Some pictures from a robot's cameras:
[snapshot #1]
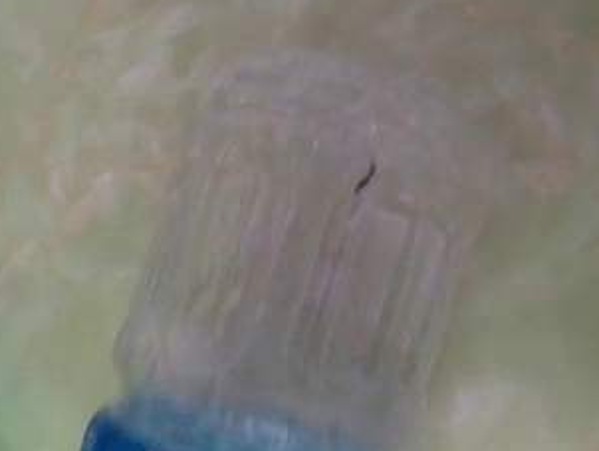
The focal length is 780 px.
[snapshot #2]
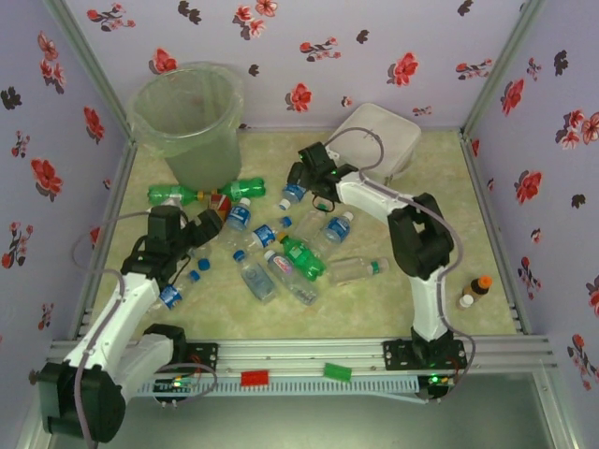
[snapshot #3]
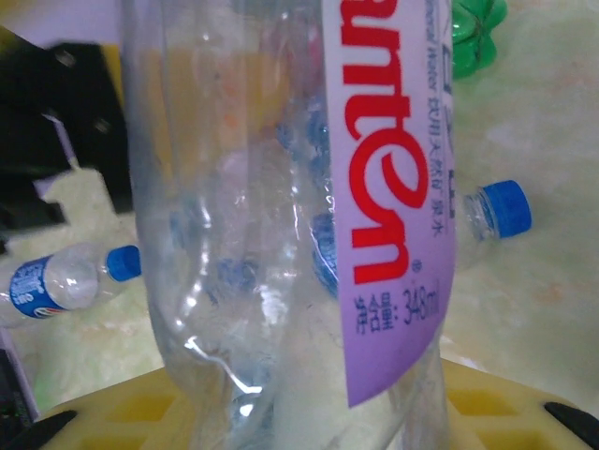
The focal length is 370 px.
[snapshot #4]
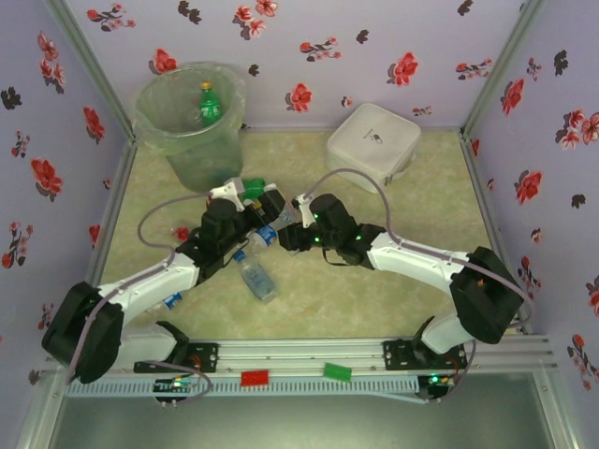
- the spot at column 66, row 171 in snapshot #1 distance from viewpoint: 231 mm
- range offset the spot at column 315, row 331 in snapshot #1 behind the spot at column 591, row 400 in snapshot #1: 29 mm
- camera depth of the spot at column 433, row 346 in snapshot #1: 176 mm
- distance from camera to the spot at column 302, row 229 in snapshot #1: 196 mm
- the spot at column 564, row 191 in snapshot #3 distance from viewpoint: 210 mm
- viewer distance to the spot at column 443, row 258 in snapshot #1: 179 mm
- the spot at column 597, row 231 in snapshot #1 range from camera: 165 mm
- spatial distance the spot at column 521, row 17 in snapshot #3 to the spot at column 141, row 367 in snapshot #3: 404 mm
